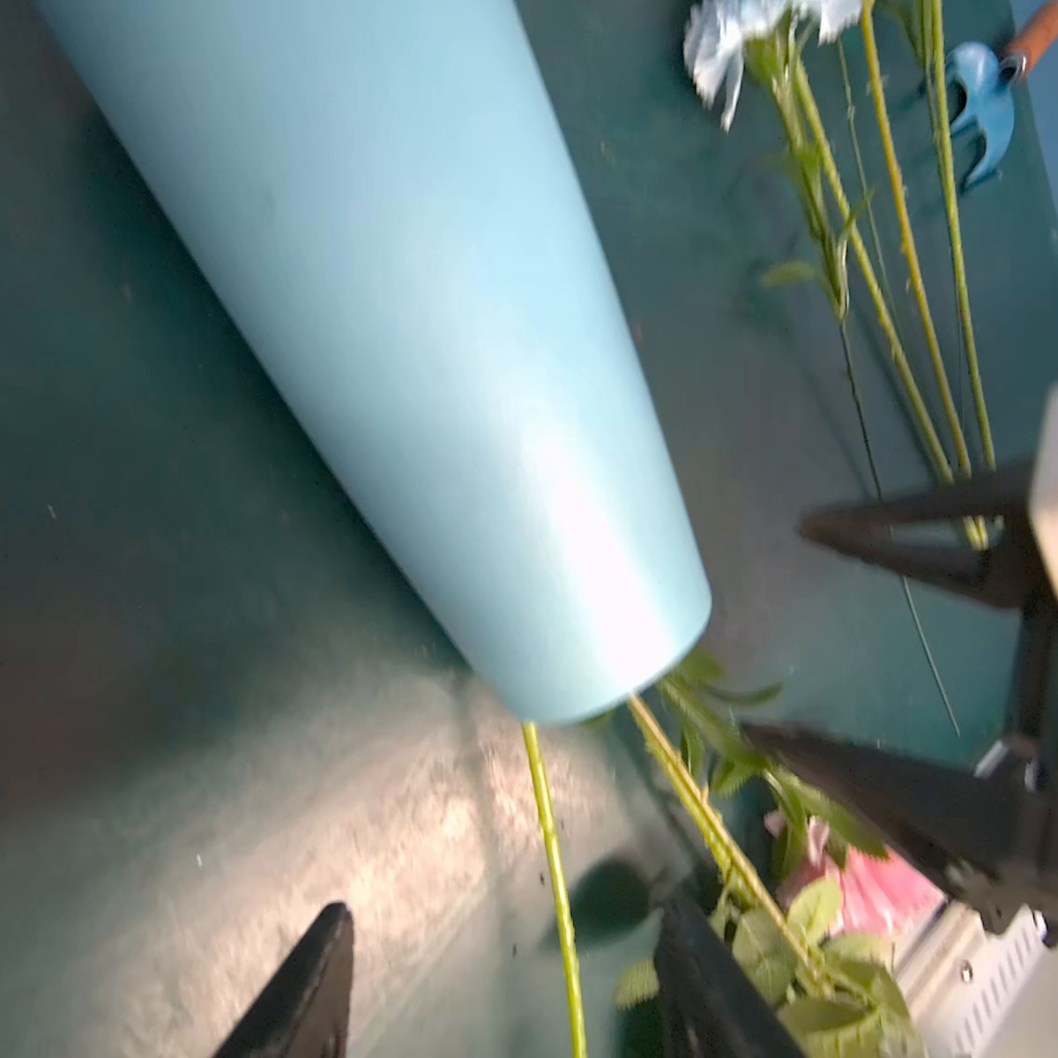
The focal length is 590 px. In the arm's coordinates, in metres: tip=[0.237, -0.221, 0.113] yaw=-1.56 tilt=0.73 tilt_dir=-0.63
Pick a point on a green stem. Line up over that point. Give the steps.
Green stem: pixel (572, 972)
Where the gripper would land: (352, 770)
Error right in the picture ≈ 0.072 m
Error up in the picture ≈ -0.068 m
Picture right, in the arm's axes = (cos(yaw), sin(yaw)) = (cos(-1.56), sin(-1.56)) = (0.011, -1.000)
Picture up, in the arm's axes = (-sin(yaw), cos(yaw)) = (1.000, 0.011)
Move = error right × picture right + error up × picture up = 0.072 × (0.011, -1.000) + (-0.068) × (1.000, 0.011) = (-0.067, -0.073) m
Target = tip + move = (0.237, -0.221) + (-0.067, -0.073) = (0.170, -0.294) m
Distance to move = √((-0.067)² + (-0.073)²) = 0.099 m
Lined up before the move (within 0.02 m)? 0.099 ≥ 0.02, so no
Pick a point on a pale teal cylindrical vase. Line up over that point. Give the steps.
Pale teal cylindrical vase: pixel (343, 141)
Where the gripper would land: (352, 770)
Error right in the picture ≈ -0.026 m
Error up in the picture ≈ 0.124 m
Picture right, in the arm's axes = (cos(yaw), sin(yaw)) = (cos(-1.56), sin(-1.56)) = (0.011, -1.000)
Picture up, in the arm's axes = (-sin(yaw), cos(yaw)) = (1.000, 0.011)
Move = error right × picture right + error up × picture up = -0.026 × (0.011, -1.000) + 0.124 × (1.000, 0.011) = (0.124, 0.027) m
Target = tip + move = (0.237, -0.221) + (0.124, 0.027) = (0.361, -0.194) m
Distance to move = √(0.124² + 0.027²) = 0.127 m
Lined up before the move (within 0.02 m)? 0.127 ≥ 0.02, so no
